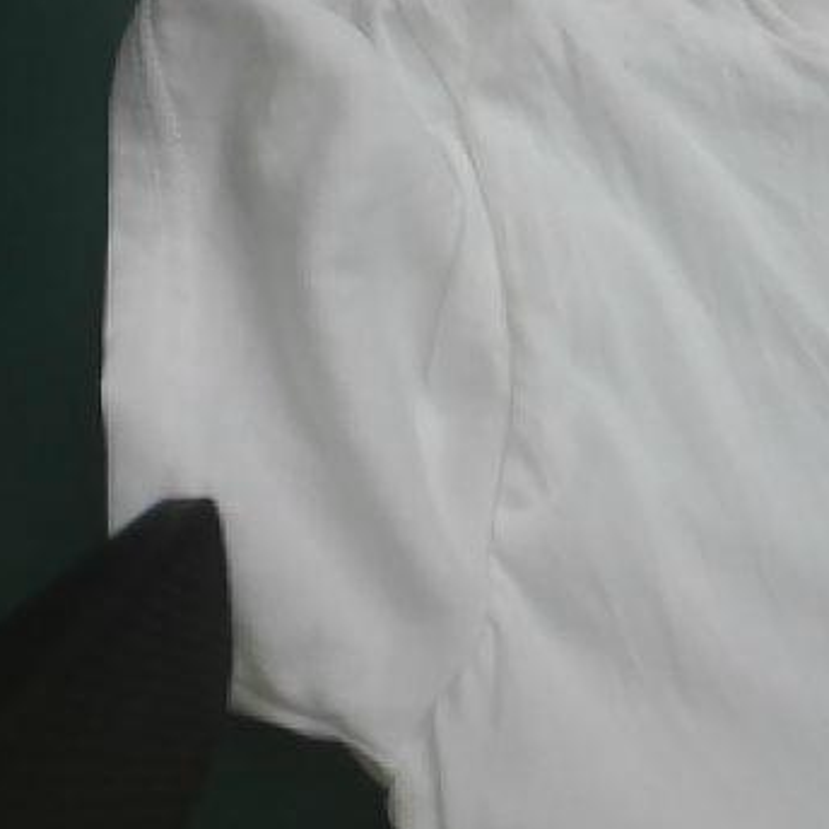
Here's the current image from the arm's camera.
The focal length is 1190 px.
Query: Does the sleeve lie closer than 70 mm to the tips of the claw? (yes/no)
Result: no
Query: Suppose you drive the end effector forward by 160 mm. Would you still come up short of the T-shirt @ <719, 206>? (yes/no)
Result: yes
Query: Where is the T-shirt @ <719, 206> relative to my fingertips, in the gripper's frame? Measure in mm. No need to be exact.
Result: 43 mm right / 23 mm down / 196 mm forward
